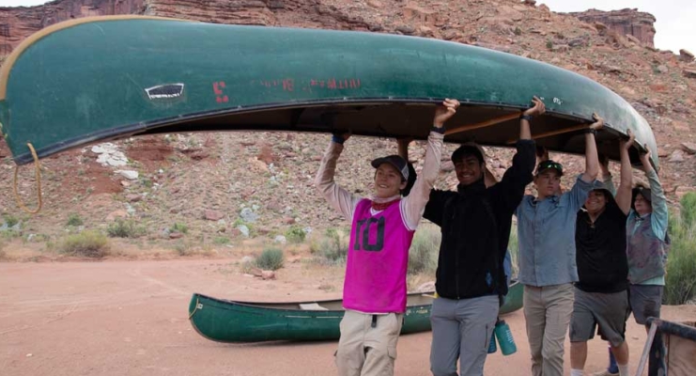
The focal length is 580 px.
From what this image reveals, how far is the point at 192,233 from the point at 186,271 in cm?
908

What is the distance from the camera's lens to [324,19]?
45.7 metres

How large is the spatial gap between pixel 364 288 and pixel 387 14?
4710 centimetres

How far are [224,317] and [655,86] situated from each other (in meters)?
39.2

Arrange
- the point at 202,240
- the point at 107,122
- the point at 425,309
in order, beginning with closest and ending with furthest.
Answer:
1. the point at 107,122
2. the point at 425,309
3. the point at 202,240

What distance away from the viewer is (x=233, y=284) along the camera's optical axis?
12.6 m

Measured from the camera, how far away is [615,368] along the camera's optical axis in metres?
5.58

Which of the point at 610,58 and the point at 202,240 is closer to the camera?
the point at 202,240

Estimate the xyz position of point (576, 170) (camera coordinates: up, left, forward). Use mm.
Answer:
(819, -10747, 27729)

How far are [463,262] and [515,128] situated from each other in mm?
1856

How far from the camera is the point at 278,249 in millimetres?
15568

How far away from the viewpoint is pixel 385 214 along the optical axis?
11.6 feet

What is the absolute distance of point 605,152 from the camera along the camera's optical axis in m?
5.69

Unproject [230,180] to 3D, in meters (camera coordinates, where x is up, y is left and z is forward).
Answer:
(0.36, 6.08, 30.12)

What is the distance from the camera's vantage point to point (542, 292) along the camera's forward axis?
4.19 meters

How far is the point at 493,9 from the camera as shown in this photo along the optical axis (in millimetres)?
48873

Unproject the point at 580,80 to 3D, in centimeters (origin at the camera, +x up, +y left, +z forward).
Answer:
(83, -180, 457)

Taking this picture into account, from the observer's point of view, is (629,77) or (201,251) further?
(629,77)

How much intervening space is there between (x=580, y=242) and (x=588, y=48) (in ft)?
144

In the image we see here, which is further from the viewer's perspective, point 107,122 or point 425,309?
point 425,309

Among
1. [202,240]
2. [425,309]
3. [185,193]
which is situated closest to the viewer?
[425,309]

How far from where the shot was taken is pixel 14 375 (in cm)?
592

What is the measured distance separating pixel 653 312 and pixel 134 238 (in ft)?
66.6
